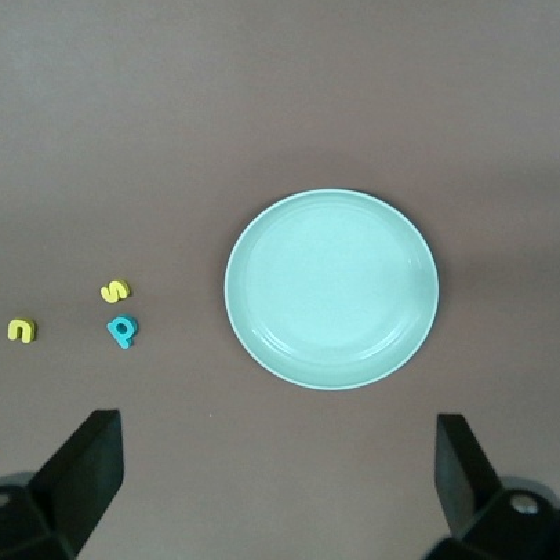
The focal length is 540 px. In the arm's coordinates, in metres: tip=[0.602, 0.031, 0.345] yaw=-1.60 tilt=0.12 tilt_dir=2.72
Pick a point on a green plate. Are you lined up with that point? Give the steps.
Green plate: at (333, 277)
Going straight down, the gripper lands at: (320, 213)
Offset right in the picture: about 0.012 m
Offset up in the picture: about -0.064 m
Picture right, in the arm's axes = (cos(yaw), sin(yaw)) = (cos(-1.60), sin(-1.60)) = (-0.029, -1.000)
Picture up, in the arm's axes = (-sin(yaw), cos(yaw)) = (1.000, -0.029)
Move = offset right * picture right + offset up * picture up = 0.012 * (-0.029, -1.000) + (-0.064) * (1.000, -0.029) = (-0.064, -0.010) m
Target = tip + move = (0.602, 0.031) + (-0.064, -0.010) = (0.538, 0.021) m
Distance to move = sqrt((-0.064)^2 + (-0.010)^2) = 0.065 m
Lined up (within 0.02 m)? 0.065 >= 0.02, so no
